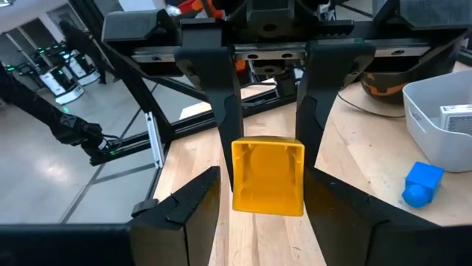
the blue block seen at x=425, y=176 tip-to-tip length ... 61 mm
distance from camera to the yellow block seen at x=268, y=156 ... 109 mm
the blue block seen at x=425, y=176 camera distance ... 312 mm
